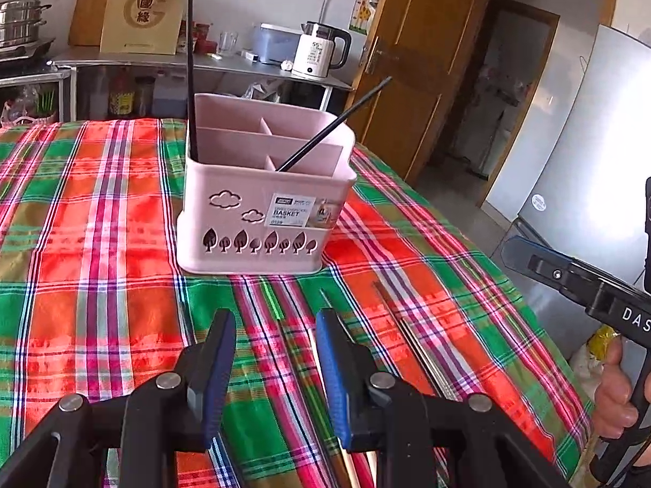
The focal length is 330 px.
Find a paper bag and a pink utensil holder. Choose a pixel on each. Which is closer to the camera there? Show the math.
Paper bag: at (143, 14), depth ≈ 96.9 cm
Pink utensil holder: at (248, 216), depth ≈ 27.8 cm
Compare the depths: 27.8 < 96.9
Answer: pink utensil holder
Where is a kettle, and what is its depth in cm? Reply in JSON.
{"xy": [313, 59], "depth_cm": 116.8}
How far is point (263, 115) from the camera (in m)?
0.317
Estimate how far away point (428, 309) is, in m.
0.328
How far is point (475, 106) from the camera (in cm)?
300.2
